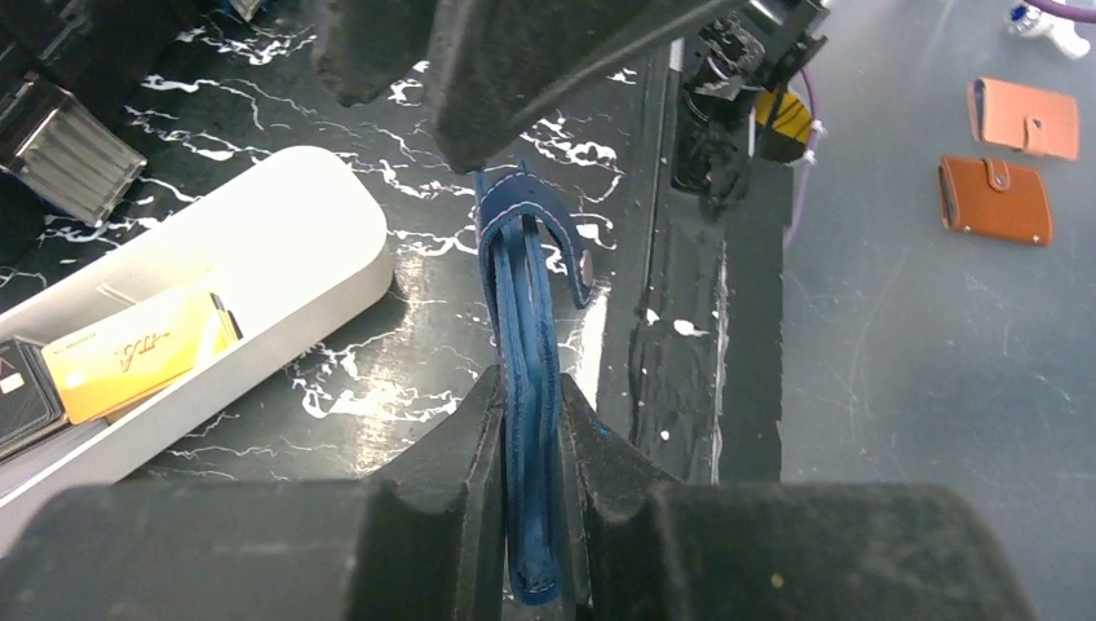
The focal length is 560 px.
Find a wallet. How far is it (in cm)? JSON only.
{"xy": [994, 206], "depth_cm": 52.9}
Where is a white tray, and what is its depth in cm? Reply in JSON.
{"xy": [283, 236], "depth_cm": 44.1}
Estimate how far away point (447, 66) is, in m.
0.09
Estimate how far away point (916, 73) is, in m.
0.59
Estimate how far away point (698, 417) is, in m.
0.44
